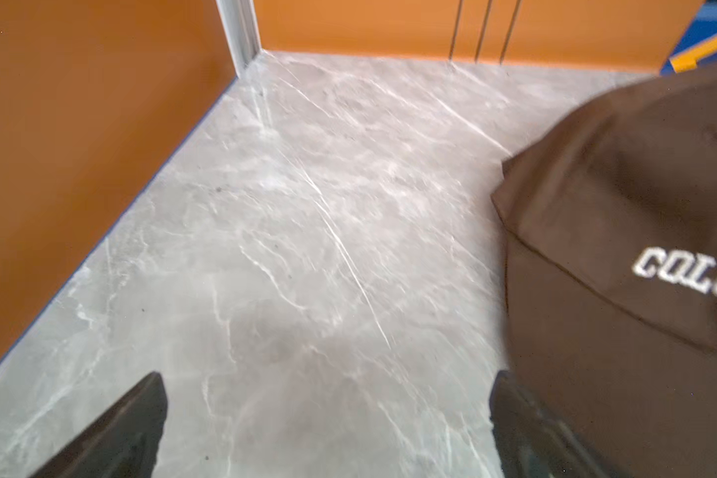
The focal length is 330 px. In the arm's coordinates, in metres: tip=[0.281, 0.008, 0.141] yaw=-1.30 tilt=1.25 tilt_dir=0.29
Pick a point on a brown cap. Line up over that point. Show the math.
Brown cap: at (663, 198)
Going straight down, the gripper lands at: (341, 469)
Gap right in the picture: about 0.182 m
Gap up in the picture: about 0.099 m
Picture right, in the arm's axes = (cos(yaw), sin(yaw)) = (cos(-1.30), sin(-1.30)) = (0.267, -0.964)
Picture up, in the arm's axes = (-sin(yaw), cos(yaw)) = (0.964, 0.267)
Move = gap right * picture right + gap up * picture up = 0.182 * (0.267, -0.964) + 0.099 * (0.964, 0.267) = (0.144, -0.149) m
Target = tip + move = (0.281, 0.008) + (0.144, -0.149) = (0.425, -0.141) m
Distance to move = sqrt(0.144^2 + (-0.149)^2) = 0.207 m
Lined up before the move (within 0.02 m)? 0.207 >= 0.02, so no
